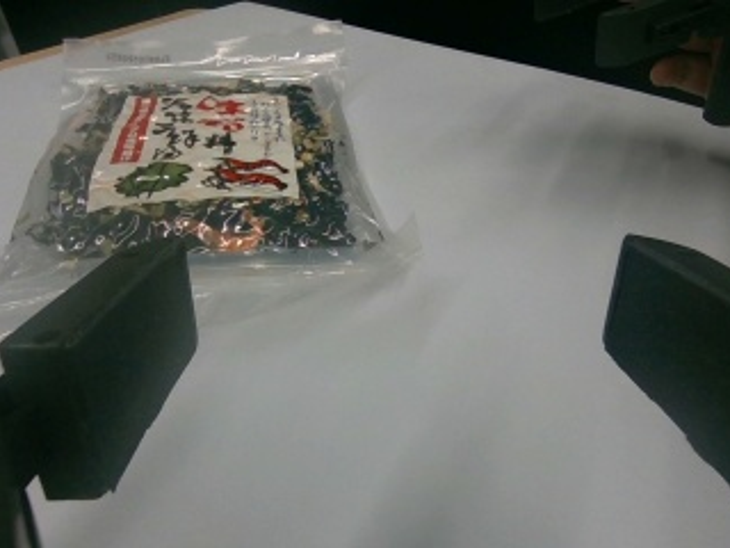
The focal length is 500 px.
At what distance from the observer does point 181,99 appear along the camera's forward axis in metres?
0.31

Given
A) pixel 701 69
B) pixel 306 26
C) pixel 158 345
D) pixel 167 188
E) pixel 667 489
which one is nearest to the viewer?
pixel 158 345

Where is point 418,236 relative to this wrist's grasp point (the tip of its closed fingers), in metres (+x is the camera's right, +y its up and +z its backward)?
(0.016, 0.021, -0.137)

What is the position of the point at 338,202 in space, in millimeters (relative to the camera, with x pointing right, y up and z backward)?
(-13, 37, -253)

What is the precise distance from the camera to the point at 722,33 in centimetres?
21.7

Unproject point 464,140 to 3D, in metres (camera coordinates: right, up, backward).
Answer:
(0.067, 0.090, -0.332)

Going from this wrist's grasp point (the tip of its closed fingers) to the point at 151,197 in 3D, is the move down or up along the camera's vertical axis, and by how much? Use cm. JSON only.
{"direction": "up", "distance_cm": 3.8}

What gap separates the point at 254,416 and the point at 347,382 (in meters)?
0.04

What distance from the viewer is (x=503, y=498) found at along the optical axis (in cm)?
15.2

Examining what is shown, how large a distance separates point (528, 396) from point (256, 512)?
3.99 inches

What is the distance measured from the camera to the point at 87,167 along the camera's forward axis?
24.6 centimetres

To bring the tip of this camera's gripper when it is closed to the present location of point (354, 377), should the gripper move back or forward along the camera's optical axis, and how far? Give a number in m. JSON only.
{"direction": "forward", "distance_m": 0.071}

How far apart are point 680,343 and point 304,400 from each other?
124mm

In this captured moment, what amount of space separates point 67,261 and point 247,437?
0.398 ft

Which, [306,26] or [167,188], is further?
[306,26]

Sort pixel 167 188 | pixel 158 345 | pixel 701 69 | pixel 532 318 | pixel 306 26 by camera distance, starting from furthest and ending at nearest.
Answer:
1. pixel 306 26
2. pixel 701 69
3. pixel 167 188
4. pixel 532 318
5. pixel 158 345

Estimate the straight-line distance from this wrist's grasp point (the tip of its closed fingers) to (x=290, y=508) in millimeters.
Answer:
82

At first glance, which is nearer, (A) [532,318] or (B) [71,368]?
(B) [71,368]

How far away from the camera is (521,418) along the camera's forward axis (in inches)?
6.81

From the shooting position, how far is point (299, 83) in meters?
0.35

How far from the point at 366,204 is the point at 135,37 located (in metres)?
0.33

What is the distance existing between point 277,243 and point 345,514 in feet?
0.40

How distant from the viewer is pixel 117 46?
1.196 ft

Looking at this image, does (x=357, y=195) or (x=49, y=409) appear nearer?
(x=49, y=409)

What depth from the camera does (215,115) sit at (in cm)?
29.4

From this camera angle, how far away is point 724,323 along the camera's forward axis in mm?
72

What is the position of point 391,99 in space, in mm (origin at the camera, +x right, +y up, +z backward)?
(20, 132, -374)
